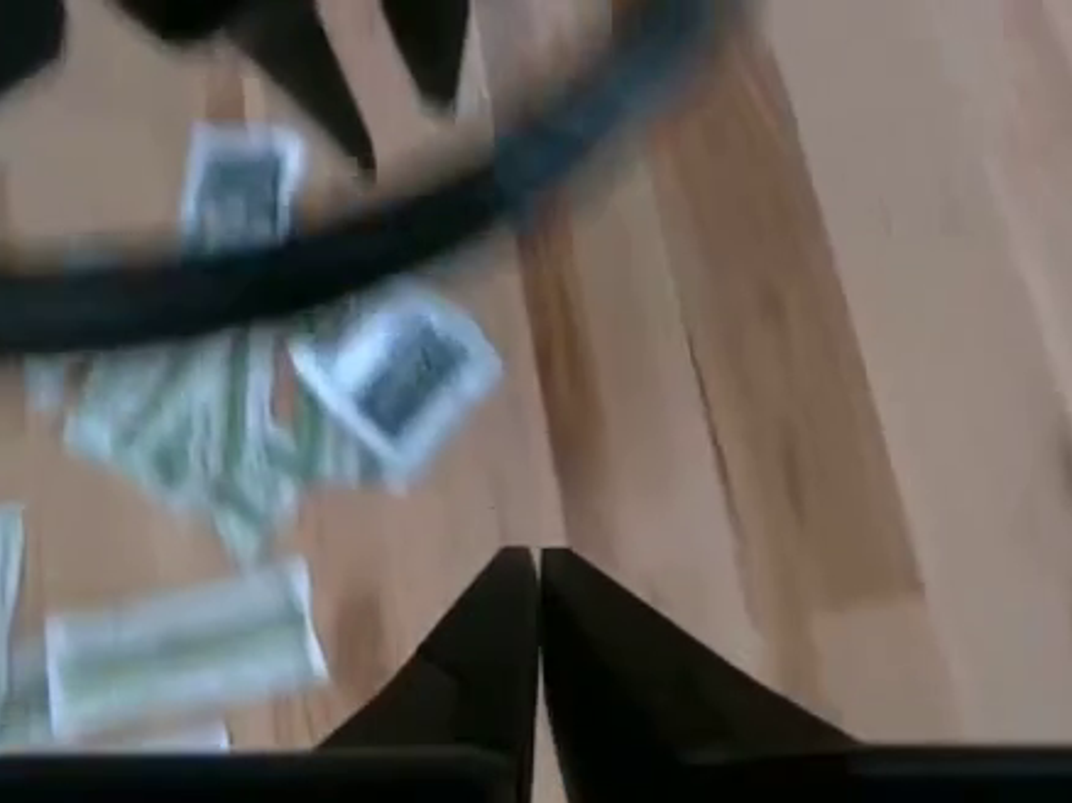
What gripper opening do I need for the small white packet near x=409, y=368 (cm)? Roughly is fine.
Around 5 centimeters.
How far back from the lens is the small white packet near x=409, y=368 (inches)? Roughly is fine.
Around 10 inches.
